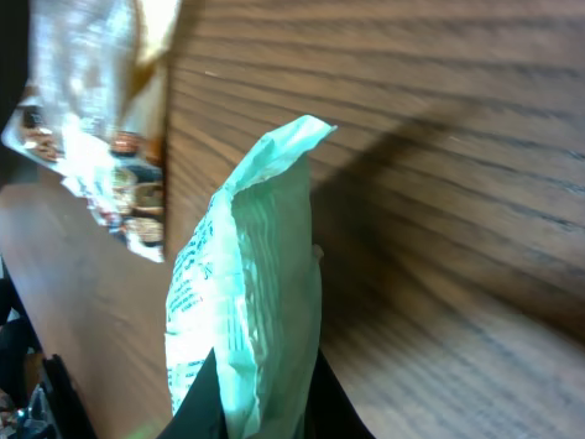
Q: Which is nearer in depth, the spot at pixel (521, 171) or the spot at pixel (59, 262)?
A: The spot at pixel (521, 171)
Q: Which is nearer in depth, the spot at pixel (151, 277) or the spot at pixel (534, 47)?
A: The spot at pixel (534, 47)
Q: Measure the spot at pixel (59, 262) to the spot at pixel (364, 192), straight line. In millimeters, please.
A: Around 391 mm
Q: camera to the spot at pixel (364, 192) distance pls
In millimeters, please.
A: Around 122 mm
